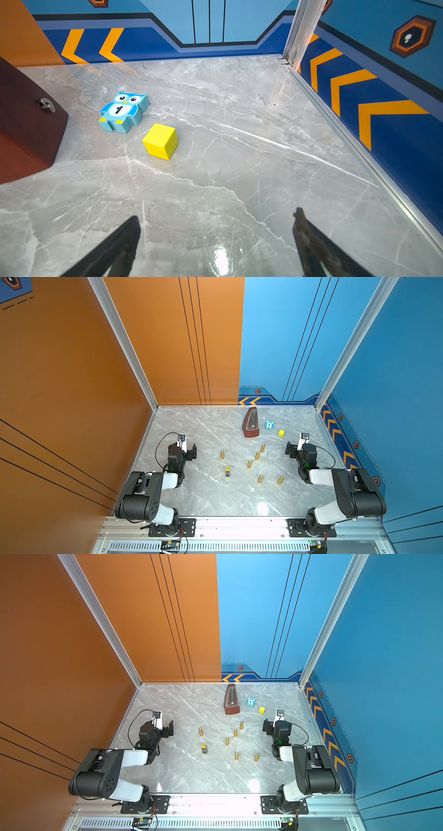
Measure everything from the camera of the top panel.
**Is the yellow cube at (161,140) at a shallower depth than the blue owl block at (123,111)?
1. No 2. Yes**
2

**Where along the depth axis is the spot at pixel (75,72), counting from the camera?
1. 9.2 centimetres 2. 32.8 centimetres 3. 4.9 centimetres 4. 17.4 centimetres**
2

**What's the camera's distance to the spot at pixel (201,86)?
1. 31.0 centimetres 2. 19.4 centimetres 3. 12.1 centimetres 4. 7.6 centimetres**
1

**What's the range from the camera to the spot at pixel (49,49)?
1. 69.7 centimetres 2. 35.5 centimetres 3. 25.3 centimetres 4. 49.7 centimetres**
2

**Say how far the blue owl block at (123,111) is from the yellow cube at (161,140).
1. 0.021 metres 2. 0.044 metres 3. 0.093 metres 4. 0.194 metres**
3

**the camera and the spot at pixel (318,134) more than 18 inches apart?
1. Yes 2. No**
2

